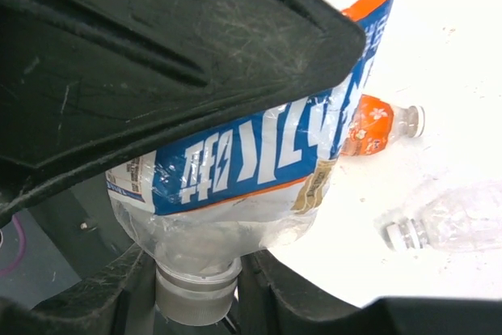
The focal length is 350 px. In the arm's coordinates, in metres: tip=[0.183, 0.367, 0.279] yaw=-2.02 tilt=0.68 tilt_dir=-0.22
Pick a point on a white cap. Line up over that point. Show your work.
White cap: pixel (193, 295)
Where the gripper would land: (197, 232)
Gap right in the image ≈ 0.007 m
Gap up in the image ≈ -0.007 m
Image right, in the arm's axes = (cos(yaw), sin(yaw)) = (cos(-2.02), sin(-2.02)) = (-0.434, -0.901)
Image up, in the arm's axes = (-sin(yaw), cos(yaw)) = (0.901, -0.434)
Move = gap right × image right + gap up × image up = 0.007 × (-0.434, -0.901) + (-0.007) × (0.901, -0.434) = (-0.009, -0.003) m
New position = tip + move = (0.183, 0.367) + (-0.009, -0.003) = (0.174, 0.364) m
Distance to move = √((-0.009)² + (-0.003)²) = 0.009 m
Lined up before moving (within 0.02 m)? 0.009 < 0.02, so yes
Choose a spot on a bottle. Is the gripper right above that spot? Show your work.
Bottle: pixel (488, 214)
Where the gripper would land: (197, 232)
Gap right in the image ≈ 0.267 m
Gap up in the image ≈ -0.057 m (measured in the arm's xy plane; from this camera angle, the point appears above the landing spot)
Image right, in the arm's axes = (cos(yaw), sin(yaw)) = (cos(-2.02), sin(-2.02)) = (-0.434, -0.901)
Image up, in the arm's axes = (-sin(yaw), cos(yaw)) = (0.901, -0.434)
Move = gap right × image right + gap up × image up = 0.267 × (-0.434, -0.901) + (-0.057) × (0.901, -0.434) = (-0.167, -0.216) m
New position = tip + move = (0.183, 0.367) + (-0.167, -0.216) = (0.016, 0.151) m
Distance to move = √((-0.167)² + (-0.216)²) = 0.273 m
Lined up (within 0.02 m)? 0.273 ≥ 0.02, so no
